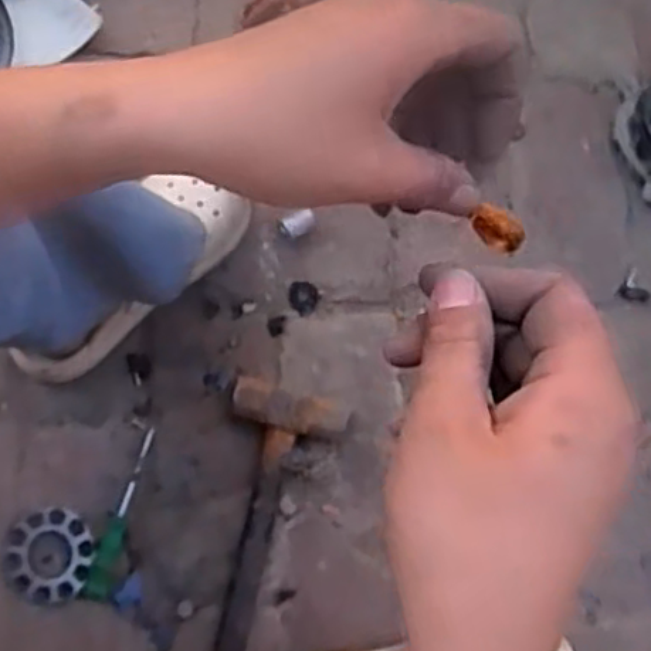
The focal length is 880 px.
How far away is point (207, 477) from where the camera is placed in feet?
2.626

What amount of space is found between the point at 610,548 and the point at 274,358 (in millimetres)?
332

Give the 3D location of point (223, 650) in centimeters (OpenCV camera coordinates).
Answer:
(-9.1, 27.1, 78.0)

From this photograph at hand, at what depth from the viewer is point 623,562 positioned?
0.846 meters

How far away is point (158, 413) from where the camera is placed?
31.65 inches

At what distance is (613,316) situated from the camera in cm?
89.8

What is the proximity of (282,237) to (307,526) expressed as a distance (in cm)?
26.1

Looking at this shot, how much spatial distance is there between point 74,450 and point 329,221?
317 mm

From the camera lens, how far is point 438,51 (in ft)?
0.897

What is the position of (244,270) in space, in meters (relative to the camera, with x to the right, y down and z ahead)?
(-0.079, -0.054, 0.837)

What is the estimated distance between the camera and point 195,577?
78.9cm

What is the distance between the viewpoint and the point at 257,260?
83.6cm

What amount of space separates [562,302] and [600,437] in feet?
0.152

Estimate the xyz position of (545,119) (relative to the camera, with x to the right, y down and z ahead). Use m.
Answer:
(0.218, -0.212, 0.920)

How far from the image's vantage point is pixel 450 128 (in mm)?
317

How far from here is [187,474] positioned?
0.799 metres

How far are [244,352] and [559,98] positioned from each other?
41.9 centimetres

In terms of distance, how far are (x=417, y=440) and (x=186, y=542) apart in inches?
22.17
